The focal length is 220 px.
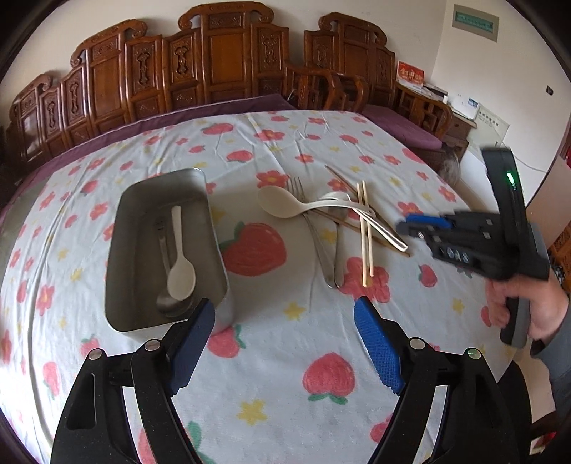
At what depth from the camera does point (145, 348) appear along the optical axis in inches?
2.58

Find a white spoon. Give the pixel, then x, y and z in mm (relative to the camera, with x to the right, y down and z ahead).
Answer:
(180, 271), at (-110, 30, 212)

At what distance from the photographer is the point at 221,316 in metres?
0.170

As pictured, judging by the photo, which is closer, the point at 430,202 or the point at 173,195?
the point at 173,195

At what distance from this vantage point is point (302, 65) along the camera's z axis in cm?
99.8

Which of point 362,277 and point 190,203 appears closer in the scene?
point 362,277

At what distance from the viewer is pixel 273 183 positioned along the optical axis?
1.118 ft

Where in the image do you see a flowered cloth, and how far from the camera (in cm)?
(286, 375), 17.4 cm

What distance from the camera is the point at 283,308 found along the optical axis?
0.216 metres

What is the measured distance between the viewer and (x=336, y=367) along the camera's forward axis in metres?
0.180

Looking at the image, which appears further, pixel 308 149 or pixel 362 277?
pixel 308 149

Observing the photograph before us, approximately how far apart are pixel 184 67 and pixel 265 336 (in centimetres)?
128.2

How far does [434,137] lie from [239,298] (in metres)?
1.295

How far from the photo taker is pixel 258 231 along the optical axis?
276 mm

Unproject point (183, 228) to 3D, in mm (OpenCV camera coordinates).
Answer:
(-134, -19, 269)

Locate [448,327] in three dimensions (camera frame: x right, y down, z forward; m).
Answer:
(0.204, 0.106, 0.204)

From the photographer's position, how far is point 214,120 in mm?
512

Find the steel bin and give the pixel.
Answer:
(218,271)

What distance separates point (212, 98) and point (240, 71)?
0.718ft

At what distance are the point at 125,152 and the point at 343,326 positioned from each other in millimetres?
590
